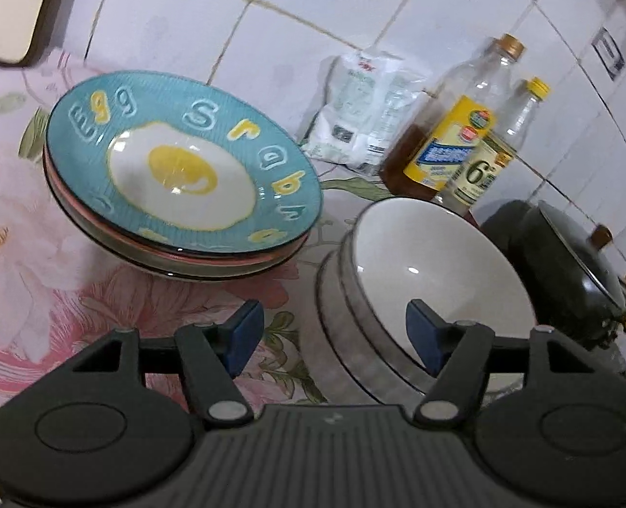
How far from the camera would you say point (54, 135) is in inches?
6.23

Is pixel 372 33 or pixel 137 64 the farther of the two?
pixel 372 33

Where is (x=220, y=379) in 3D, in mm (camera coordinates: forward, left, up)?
(75, 20, -28)

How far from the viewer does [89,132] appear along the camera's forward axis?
20.0 cm

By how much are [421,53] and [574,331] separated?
46.0cm

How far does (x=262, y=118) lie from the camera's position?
30.2 cm

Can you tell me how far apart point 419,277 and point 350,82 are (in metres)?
0.239

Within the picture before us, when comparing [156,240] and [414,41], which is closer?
[156,240]

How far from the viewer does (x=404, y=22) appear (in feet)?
1.121

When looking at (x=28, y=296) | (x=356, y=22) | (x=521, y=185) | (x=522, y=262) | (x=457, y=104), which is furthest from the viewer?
(x=521, y=185)

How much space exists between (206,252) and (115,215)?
5.9 cm

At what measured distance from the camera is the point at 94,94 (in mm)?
207

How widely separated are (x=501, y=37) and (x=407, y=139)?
0.646ft

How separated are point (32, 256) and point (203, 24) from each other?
285 millimetres

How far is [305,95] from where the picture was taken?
39.4 cm

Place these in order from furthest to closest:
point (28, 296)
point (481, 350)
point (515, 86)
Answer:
point (515, 86)
point (28, 296)
point (481, 350)

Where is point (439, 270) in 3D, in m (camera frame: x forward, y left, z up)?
(0.211, -0.076, -0.011)

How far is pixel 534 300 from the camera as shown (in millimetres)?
466

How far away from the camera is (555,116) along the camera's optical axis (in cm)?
47.4

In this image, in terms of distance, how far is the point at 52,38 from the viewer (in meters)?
0.262

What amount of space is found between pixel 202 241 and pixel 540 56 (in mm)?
511

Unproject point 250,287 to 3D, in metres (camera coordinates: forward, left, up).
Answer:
(0.231, 0.040, -0.022)

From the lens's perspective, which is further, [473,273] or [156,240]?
[473,273]
